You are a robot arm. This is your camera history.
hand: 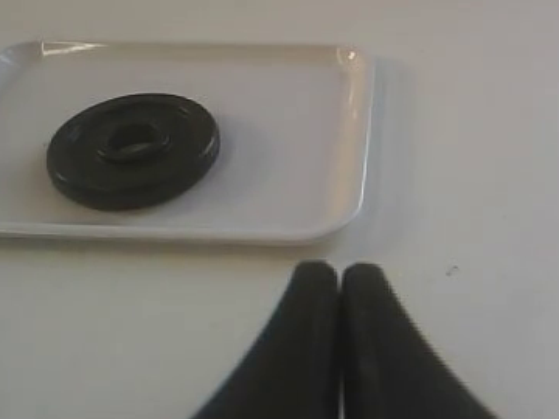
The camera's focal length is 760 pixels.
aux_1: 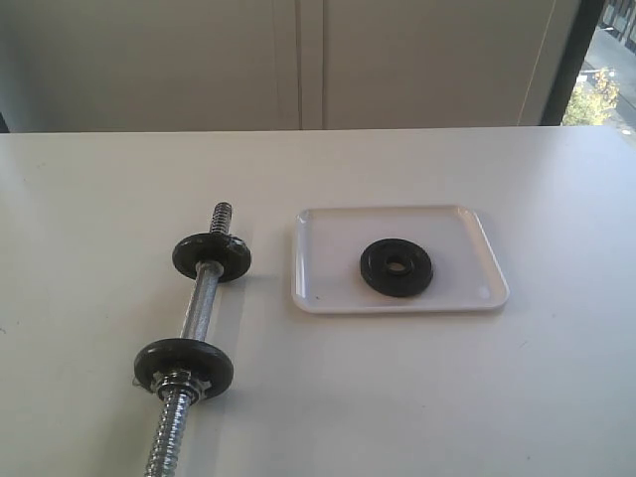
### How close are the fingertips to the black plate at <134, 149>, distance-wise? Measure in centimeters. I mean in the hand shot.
I'd put it at 33.0 cm.

